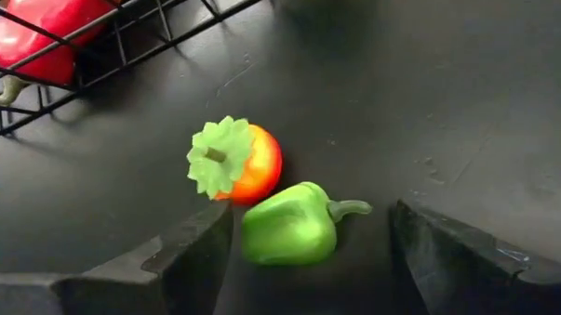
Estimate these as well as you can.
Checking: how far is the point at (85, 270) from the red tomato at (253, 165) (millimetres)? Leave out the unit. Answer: 104
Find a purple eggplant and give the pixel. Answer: no purple eggplant in view
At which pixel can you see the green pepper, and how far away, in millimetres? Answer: (290, 226), 97 mm
